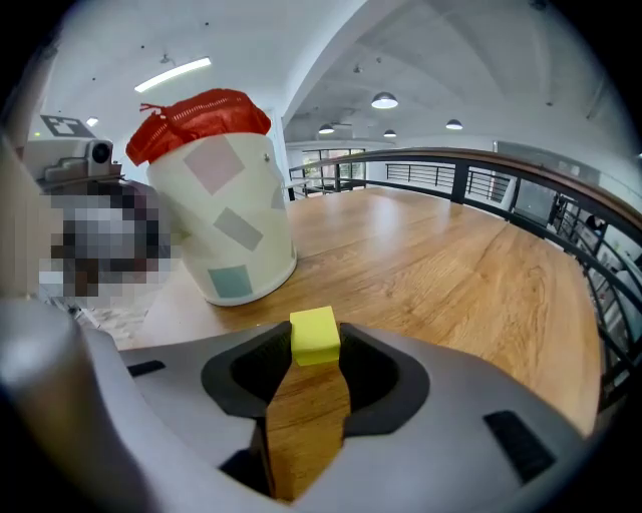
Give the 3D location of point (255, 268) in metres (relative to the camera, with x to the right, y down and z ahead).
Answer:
(-0.076, 0.020, 0.178)

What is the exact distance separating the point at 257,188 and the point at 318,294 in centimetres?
14.8

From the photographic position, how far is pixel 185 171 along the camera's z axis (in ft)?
0.341

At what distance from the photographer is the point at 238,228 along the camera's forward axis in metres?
0.150

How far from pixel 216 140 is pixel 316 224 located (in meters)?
0.321

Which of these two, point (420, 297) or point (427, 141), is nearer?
point (420, 297)

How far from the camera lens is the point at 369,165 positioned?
6965mm

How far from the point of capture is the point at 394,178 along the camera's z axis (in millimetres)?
7138

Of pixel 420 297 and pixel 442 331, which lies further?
pixel 420 297

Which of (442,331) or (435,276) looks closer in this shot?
(442,331)

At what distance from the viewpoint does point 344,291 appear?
193 mm

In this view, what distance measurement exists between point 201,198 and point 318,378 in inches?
7.68

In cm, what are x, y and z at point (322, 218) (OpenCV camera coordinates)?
(1.7, -9.9, 45.2)

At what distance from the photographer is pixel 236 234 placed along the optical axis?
5.96 inches

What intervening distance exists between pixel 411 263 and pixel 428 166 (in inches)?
299.82

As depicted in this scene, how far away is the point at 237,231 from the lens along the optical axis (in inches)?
5.95

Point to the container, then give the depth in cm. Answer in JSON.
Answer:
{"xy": [226, 215], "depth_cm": 13.9}

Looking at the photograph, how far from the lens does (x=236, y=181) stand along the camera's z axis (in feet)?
0.436
